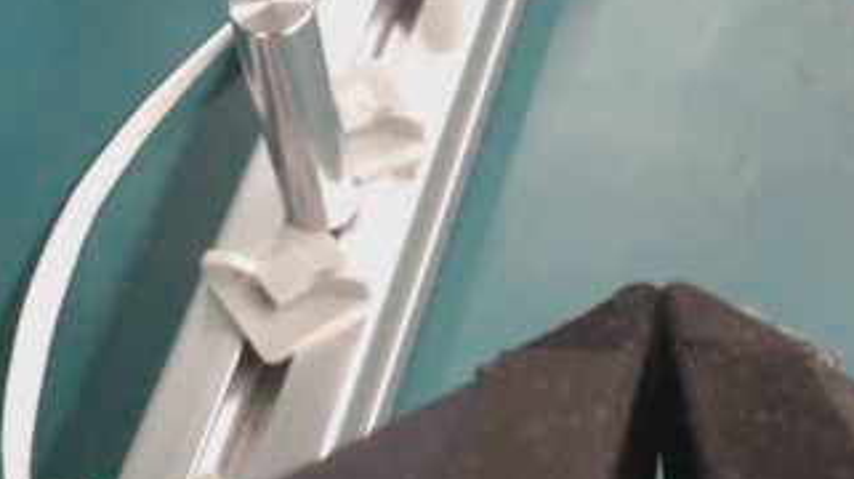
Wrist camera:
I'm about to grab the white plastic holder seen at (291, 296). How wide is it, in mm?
20 mm
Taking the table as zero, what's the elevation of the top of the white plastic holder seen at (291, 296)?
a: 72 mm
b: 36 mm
b
